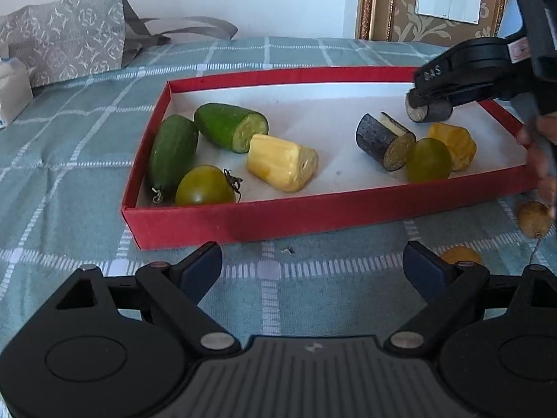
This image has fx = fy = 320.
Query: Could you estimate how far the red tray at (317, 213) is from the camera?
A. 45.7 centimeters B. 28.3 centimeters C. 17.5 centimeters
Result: C
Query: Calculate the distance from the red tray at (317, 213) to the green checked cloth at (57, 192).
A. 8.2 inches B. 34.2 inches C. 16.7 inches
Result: A
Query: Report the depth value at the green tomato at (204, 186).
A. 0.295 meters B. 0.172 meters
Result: B
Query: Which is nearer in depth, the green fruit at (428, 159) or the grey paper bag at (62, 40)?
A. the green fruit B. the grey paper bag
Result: A
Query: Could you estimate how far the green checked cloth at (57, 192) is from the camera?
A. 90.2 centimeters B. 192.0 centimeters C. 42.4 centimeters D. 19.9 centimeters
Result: D
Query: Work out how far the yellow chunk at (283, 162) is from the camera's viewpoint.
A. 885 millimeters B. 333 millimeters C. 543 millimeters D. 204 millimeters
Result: D
